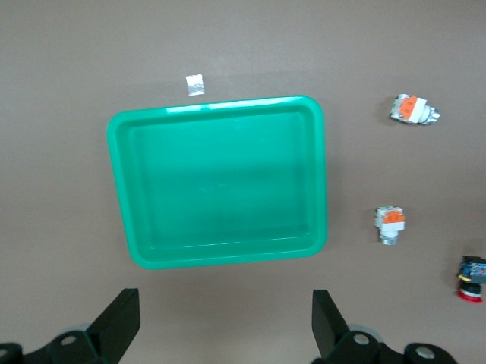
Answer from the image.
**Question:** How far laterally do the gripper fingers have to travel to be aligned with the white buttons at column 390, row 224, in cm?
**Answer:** 26cm right.

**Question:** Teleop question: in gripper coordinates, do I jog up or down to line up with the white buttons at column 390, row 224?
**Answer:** Down.

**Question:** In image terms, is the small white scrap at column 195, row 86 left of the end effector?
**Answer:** Yes.

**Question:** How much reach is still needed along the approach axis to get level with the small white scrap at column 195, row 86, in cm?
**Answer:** About 32cm.

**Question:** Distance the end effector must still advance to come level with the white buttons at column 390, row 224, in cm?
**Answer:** About 34cm.

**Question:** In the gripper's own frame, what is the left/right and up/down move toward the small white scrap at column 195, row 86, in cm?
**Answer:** 7cm left and 19cm up.

